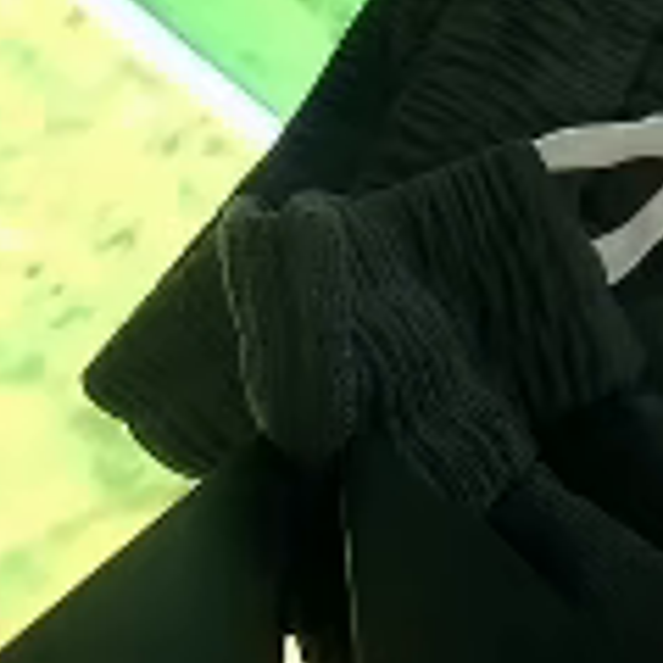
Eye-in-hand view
[request] What's the camera's distance to the spot at pixel (8,114), in cm?
[reply] 33.6 centimetres
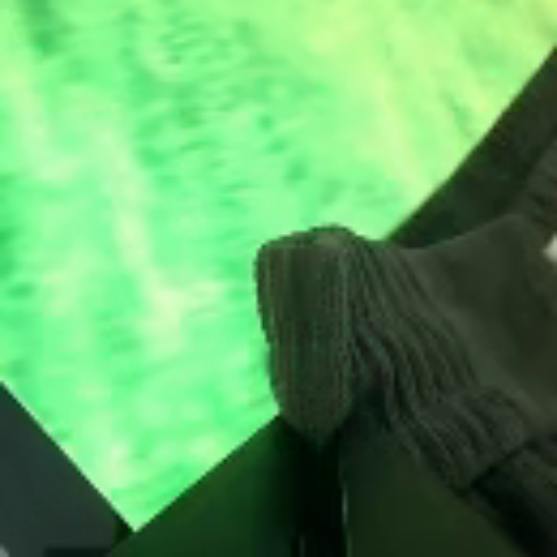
[request] What's the camera's distance to the spot at pixel (482,70), in cm?
[reply] 37.1 centimetres
